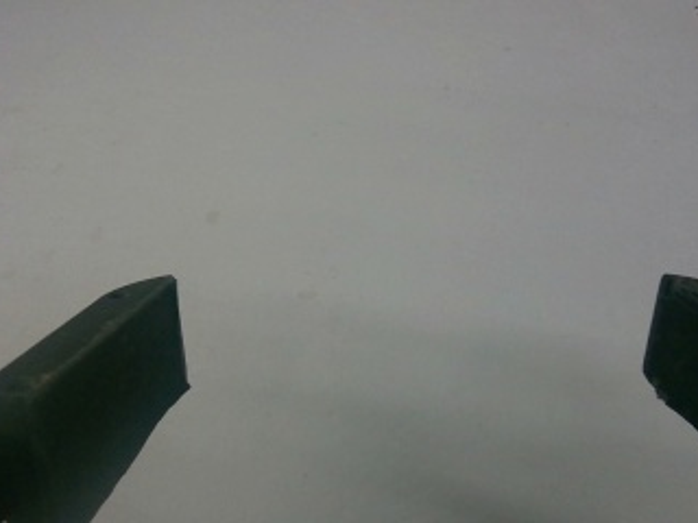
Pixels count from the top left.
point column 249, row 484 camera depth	5 in
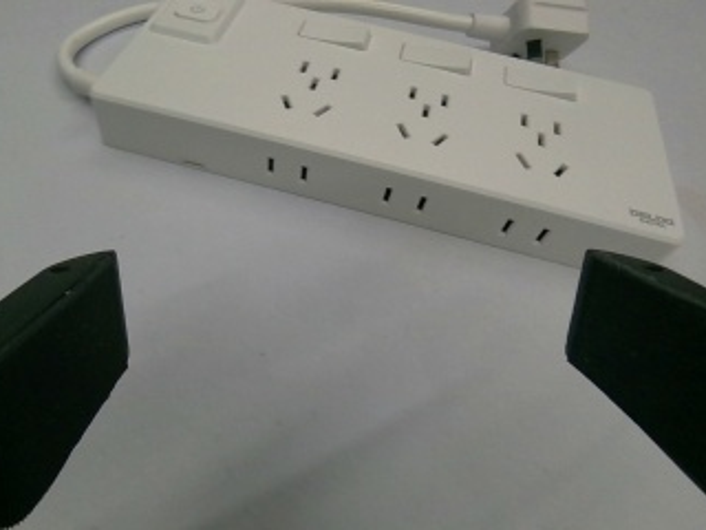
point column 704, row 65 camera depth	11 in
